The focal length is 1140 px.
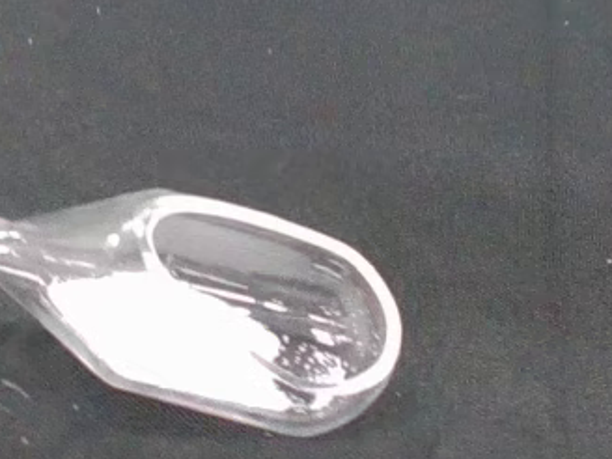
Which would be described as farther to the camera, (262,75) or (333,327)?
(262,75)

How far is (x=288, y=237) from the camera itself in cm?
19.6

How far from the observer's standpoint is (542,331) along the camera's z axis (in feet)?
0.72

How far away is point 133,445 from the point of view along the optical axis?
195mm

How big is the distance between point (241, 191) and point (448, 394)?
0.06 meters

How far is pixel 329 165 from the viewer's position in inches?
9.70

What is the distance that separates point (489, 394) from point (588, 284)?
3.6cm

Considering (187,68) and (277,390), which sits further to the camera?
(187,68)

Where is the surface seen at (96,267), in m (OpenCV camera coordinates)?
(-0.036, 0.007, 0.194)

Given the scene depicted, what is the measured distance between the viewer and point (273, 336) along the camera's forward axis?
19.8 cm

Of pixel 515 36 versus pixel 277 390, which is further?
pixel 515 36

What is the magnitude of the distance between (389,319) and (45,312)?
60 mm

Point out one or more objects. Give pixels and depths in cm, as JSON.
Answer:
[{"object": "weighing funnel", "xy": [202, 325], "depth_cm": 19.4}]

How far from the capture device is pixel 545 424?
0.672ft

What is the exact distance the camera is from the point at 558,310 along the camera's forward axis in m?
0.22

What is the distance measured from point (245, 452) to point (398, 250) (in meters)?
0.06

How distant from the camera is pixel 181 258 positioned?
0.19 m

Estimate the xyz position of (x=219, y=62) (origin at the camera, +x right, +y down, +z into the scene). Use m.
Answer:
(-0.020, -0.039, 0.268)
